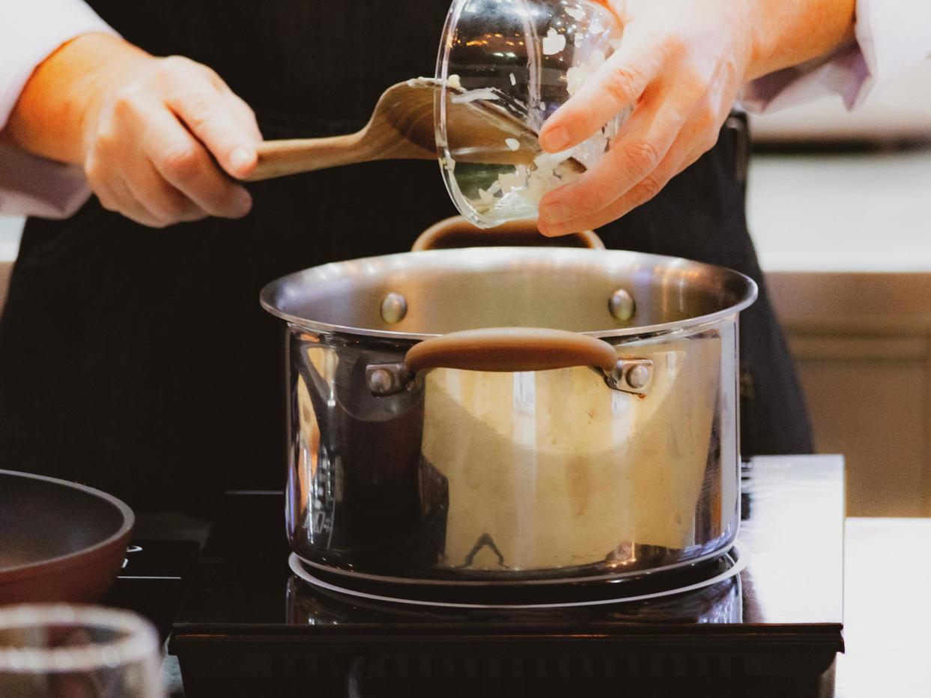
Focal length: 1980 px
What distance separates the saucepan handle at pixel (511, 350) from the camera, in centimetres?
Answer: 96.0 centimeters.
Can you estimate how wide the stainless steel saucepan at pixel (512, 412) actually is, in centimetres?
Answer: 22.9 centimeters.
Tell me the distance from the viewpoint to the stainless steel saucepan at pixel (512, 412). In centimetres, please.
Answer: 98.4 centimeters.
I'd like the real length of the saucepan handle at pixel (511, 350), please. In centimetres, please.
Answer: 10.2 centimeters.
